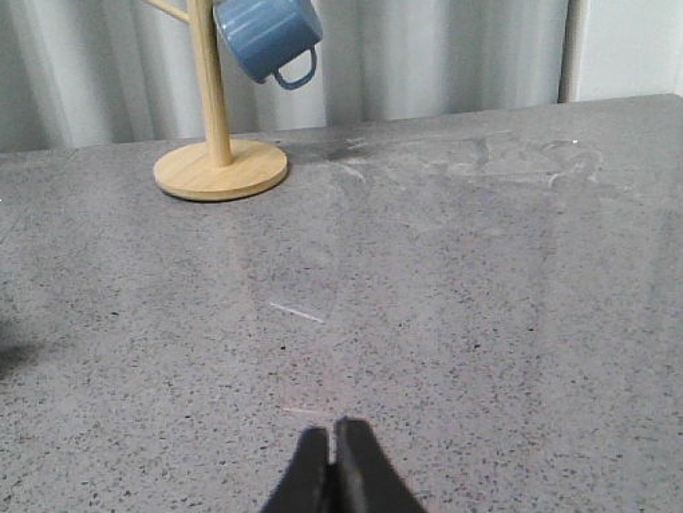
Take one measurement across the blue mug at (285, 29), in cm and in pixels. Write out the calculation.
True size ≈ 7.6 cm
Edge pixels: (238, 58), (315, 12)
Size in the image = √((315 − 238)² + (58 − 12)²) = 90 px
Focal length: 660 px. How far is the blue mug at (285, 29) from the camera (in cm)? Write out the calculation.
Distance from the camera = focal length × true size / size in the image = 660 × 7.6 / 90 = 55.7 cm
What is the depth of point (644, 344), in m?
0.373
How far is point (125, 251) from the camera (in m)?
0.512
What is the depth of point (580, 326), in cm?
39.2
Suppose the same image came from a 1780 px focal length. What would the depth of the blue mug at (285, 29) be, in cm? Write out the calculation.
Distance from the camera = focal length × true size / size in the image = 1780 × 7.6 / 90 = 150.3 cm
